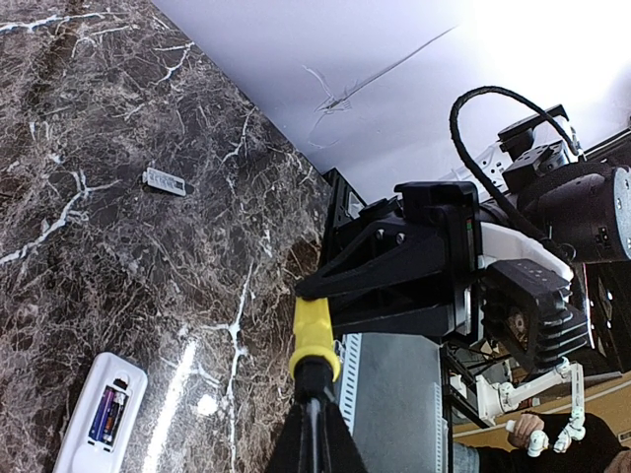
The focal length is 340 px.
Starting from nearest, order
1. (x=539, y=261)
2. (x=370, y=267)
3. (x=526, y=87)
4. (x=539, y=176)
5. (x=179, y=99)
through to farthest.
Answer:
(x=539, y=261) → (x=370, y=267) → (x=539, y=176) → (x=179, y=99) → (x=526, y=87)

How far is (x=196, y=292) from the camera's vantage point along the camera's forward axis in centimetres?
34.7

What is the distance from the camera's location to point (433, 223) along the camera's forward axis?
0.561 feet

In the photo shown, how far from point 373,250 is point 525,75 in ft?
2.050

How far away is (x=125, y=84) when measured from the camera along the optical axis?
0.371 m

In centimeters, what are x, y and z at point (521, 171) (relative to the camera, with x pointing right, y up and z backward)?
(17.2, 5.3, -23.2)

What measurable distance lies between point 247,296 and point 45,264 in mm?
236

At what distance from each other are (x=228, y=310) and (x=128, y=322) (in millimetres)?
124

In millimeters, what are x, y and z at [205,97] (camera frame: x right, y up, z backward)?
(-164, 227, -497)

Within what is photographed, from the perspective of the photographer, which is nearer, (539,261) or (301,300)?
(539,261)

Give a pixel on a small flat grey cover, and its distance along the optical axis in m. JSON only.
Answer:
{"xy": [166, 181], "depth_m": 0.365}

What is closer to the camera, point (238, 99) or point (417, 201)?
point (417, 201)

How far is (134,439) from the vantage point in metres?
0.225

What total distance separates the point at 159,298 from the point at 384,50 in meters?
0.572

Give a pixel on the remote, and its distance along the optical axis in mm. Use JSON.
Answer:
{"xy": [102, 413], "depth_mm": 202}

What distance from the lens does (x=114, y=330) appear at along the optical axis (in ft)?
0.846

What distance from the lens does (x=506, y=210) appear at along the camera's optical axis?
192 mm

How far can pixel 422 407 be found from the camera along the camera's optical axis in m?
0.640

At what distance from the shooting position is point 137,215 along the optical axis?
32.4cm
